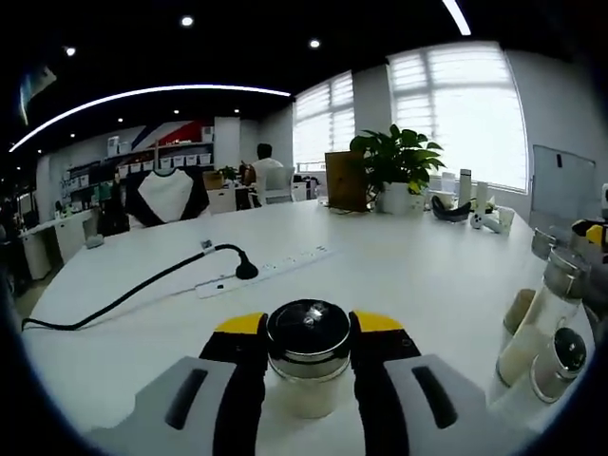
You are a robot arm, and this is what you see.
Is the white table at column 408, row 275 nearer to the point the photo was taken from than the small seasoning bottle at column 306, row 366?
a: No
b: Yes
a
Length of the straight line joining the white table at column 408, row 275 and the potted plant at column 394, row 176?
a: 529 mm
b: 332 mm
a
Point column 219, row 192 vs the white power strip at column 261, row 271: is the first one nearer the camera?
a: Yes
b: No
b
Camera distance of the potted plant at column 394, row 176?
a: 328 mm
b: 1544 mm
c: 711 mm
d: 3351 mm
c
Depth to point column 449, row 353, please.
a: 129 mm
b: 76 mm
a
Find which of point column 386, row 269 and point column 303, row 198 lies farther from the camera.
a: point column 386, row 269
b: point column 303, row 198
b
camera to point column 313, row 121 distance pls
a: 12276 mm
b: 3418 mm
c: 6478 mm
b
